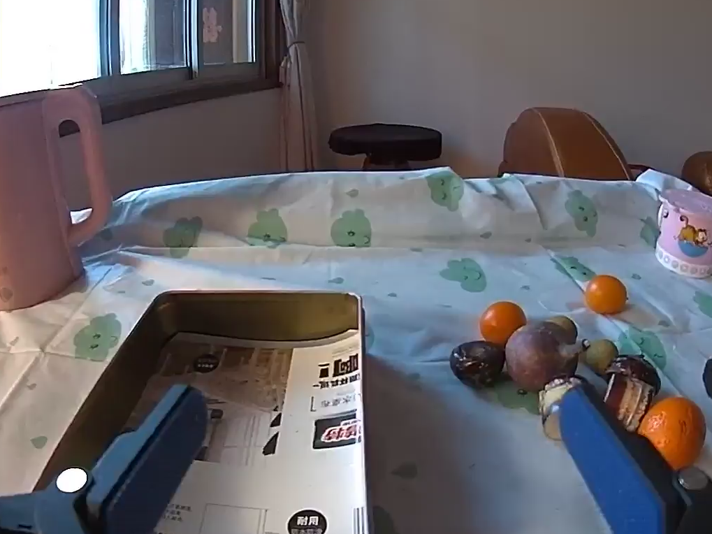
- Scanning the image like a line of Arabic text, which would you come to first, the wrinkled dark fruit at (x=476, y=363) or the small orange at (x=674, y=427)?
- the small orange
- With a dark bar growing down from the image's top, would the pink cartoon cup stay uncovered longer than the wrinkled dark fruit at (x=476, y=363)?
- no
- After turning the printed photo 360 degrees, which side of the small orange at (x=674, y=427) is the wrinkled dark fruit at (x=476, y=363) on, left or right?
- left
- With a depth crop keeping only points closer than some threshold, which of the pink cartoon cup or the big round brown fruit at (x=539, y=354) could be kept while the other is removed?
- the big round brown fruit
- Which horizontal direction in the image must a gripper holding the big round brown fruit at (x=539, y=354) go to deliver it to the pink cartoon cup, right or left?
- right
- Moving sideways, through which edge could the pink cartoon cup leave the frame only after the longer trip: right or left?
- left
